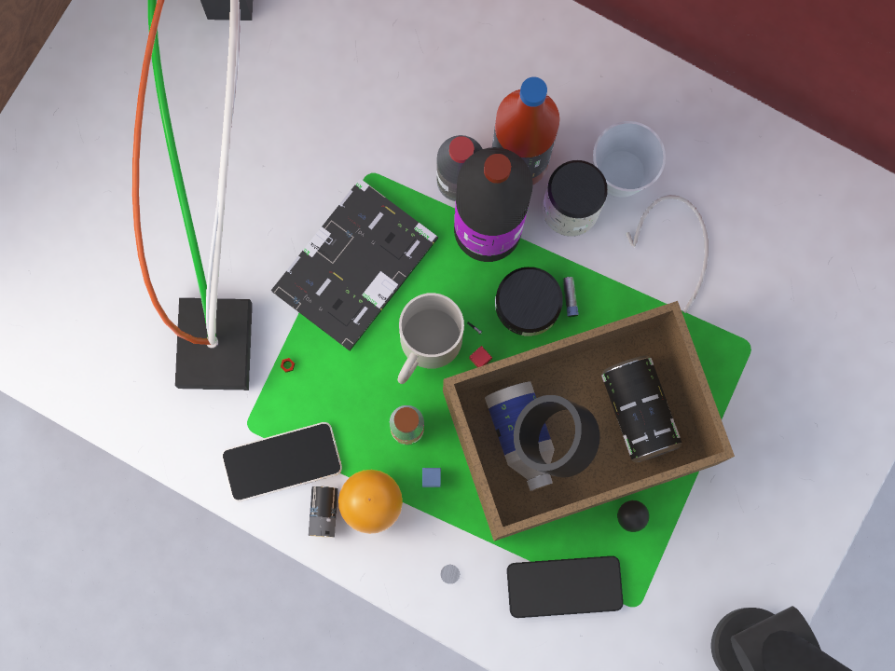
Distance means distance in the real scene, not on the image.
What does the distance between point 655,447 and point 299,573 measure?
113.1cm

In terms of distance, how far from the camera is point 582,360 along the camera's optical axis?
2135mm

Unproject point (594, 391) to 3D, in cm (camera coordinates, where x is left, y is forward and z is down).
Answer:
(-18.7, 212.9, 7.2)

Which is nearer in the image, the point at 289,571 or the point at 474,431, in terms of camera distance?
the point at 474,431

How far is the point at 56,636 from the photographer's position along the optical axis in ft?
9.810

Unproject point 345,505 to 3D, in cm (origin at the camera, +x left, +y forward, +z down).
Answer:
(12.5, 204.5, 20.8)

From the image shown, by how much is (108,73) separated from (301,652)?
1.226 meters

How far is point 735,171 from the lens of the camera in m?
2.180

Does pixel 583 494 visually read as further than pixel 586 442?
Yes

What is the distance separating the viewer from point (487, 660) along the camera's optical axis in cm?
207.7

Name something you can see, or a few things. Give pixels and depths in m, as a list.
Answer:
- battery [323, 512]: 2.071 m

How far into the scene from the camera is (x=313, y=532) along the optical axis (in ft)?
6.791

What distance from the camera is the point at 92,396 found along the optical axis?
6.969 feet

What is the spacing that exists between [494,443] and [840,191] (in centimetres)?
55.9

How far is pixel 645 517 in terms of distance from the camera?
2073 mm

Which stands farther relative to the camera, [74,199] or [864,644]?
[864,644]

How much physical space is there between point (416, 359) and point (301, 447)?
0.633 ft

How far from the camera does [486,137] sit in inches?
85.98
